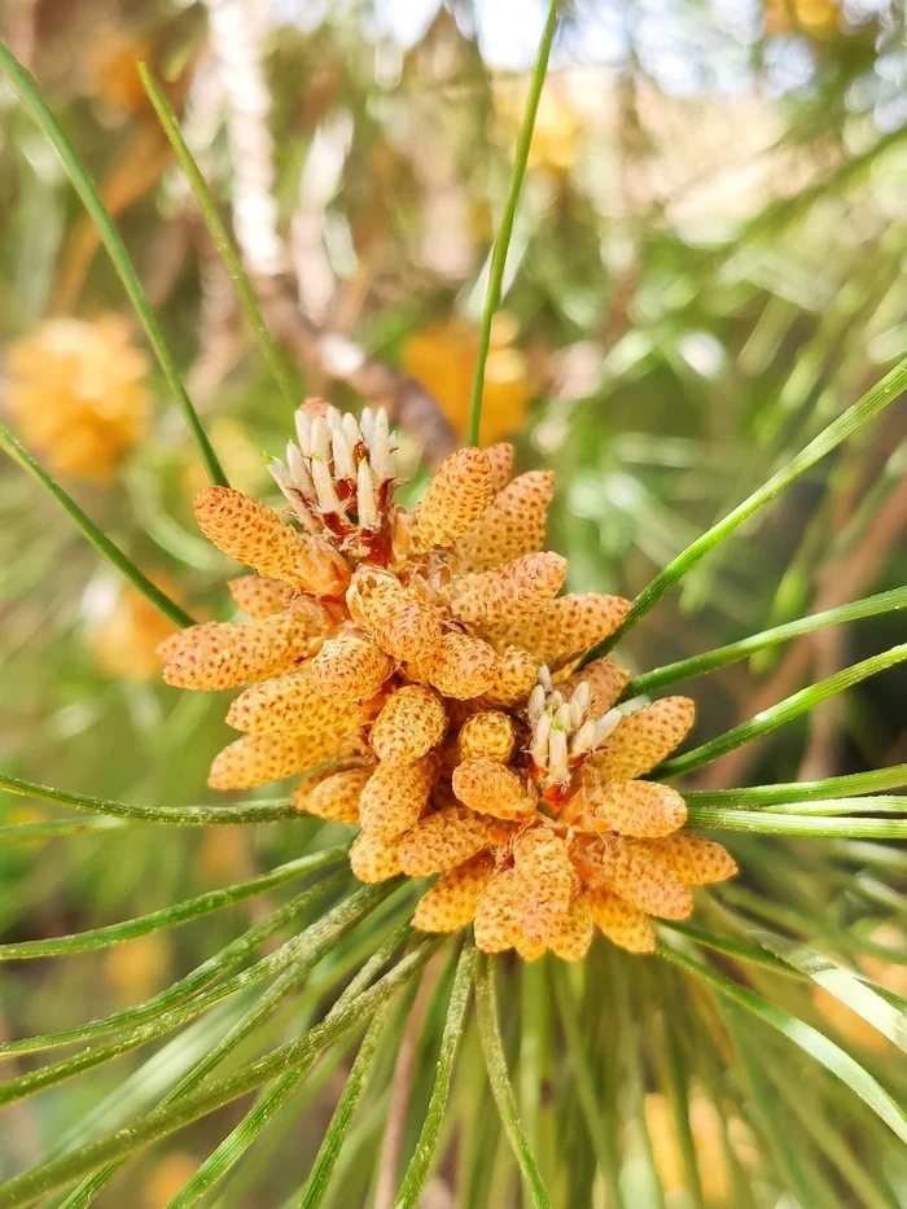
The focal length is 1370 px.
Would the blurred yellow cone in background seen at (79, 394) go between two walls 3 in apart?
Yes
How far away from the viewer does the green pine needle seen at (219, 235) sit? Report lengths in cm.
Its depth is about 15.0 cm.
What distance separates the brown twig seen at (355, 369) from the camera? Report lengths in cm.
The depth is 23.5 cm.
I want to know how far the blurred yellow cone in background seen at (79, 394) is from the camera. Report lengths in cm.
I'd say 32.0 cm.
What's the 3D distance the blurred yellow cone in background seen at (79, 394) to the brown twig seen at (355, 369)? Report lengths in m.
Estimated: 0.111 m.
